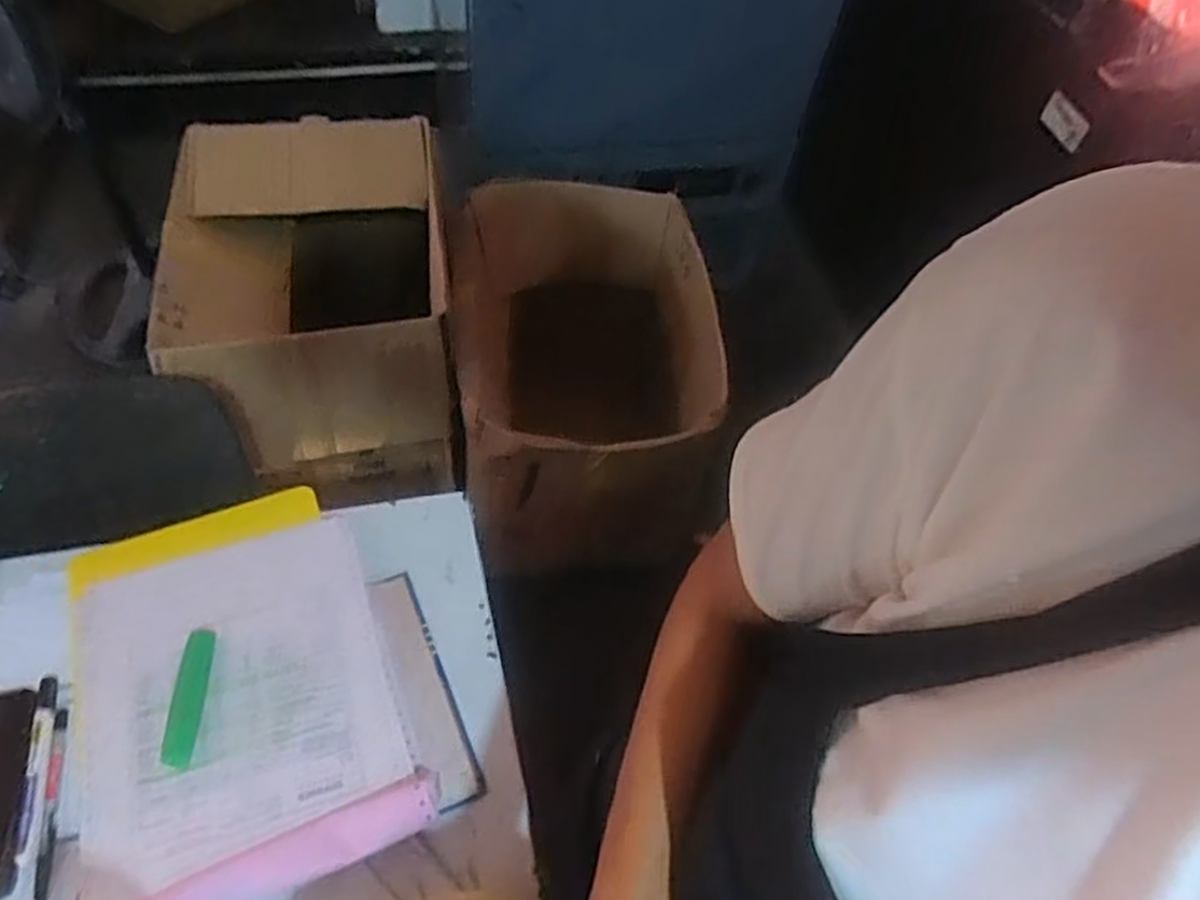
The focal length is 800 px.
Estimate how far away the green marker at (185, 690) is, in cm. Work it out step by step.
Edge pixels: (204, 627), (173, 770)
Physical size parallel to the image plane ≈ 12.0 cm
Size in the image = √((204 − 173)² + (770 − 627)²) = 146 px
Distance from the camera = focal length × physical size / size in the image = 800 × 12.0 / 146 = 65.8 cm
